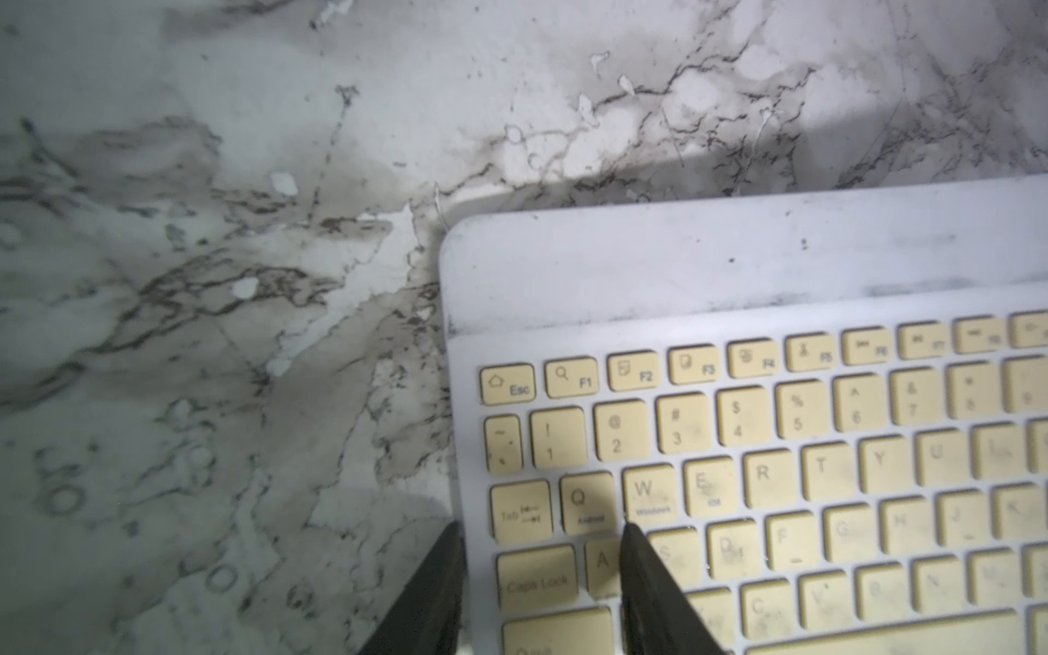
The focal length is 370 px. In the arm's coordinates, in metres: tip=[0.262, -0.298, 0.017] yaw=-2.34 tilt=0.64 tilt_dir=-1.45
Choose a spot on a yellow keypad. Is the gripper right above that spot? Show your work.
Yellow keypad: at (751, 356)
Spot straight below the gripper: (536, 540)
Gap right in the picture: about 0.056 m
Gap up in the picture: about 0.044 m
Picture right, in the arm's axes = (cos(yaw), sin(yaw)) = (cos(-2.34), sin(-2.34)) = (-0.696, -0.718)
Picture up, in the arm's axes = (-sin(yaw), cos(yaw)) = (0.718, -0.696)
Move = gap right * picture right + gap up * picture up = 0.056 * (-0.696, -0.718) + 0.044 * (0.718, -0.696) = (-0.007, -0.071) m
Target = tip + move = (0.262, -0.298) + (-0.007, -0.071) = (0.255, -0.369) m
Distance to move = sqrt((-0.007)^2 + (-0.071)^2) = 0.071 m
Lined up (within 0.02 m)? 0.071 >= 0.02, so no
